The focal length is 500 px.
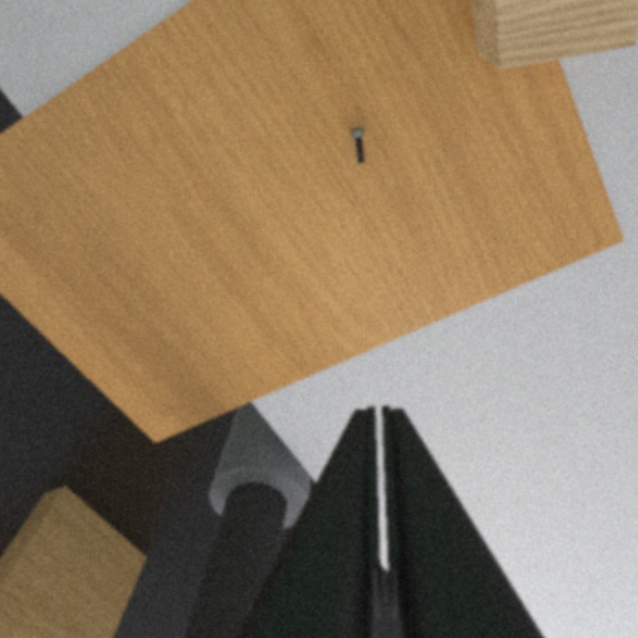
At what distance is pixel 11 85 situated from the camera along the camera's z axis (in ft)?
1.03

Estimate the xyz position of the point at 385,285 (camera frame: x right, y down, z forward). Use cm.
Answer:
(5.0, -2.6, 36.5)

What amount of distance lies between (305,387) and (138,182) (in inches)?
8.14

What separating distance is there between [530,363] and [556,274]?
83 mm

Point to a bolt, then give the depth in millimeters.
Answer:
(358, 138), 300 millimeters

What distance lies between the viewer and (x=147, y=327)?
411mm

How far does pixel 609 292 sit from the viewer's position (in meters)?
0.35

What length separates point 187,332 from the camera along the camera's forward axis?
41.0 cm

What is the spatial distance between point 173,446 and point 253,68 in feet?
4.28

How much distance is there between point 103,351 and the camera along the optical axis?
43.0cm

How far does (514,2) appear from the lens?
0.20 meters

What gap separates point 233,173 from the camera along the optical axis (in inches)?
12.97

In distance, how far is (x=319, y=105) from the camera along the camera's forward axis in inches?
11.71

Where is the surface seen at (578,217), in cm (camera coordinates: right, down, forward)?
(17.6, -6.9, 31.8)
